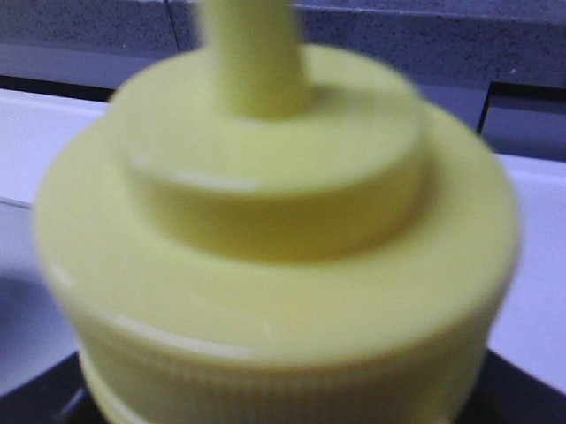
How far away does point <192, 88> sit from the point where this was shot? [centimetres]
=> 6.9 cm
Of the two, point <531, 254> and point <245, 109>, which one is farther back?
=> point <531, 254>
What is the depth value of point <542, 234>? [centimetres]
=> 25.6 cm
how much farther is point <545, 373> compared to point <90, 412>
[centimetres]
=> 13.2 cm
